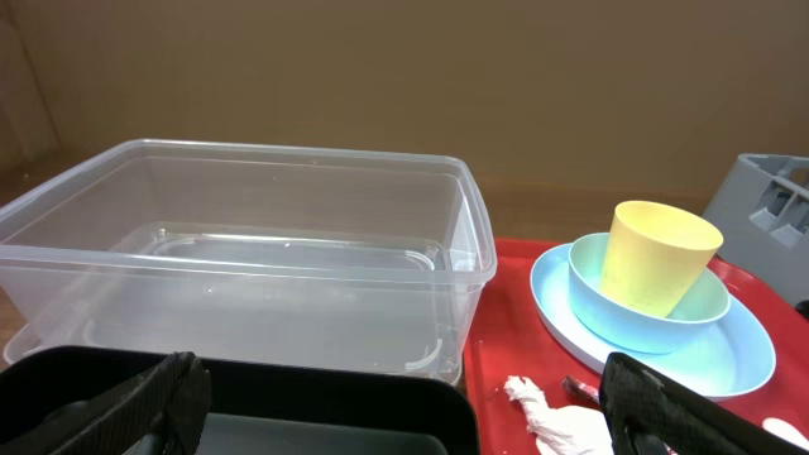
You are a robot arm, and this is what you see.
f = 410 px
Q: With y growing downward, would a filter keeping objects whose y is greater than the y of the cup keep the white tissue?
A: yes
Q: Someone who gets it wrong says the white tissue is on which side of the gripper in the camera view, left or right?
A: left
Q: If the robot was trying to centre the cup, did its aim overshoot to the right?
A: no
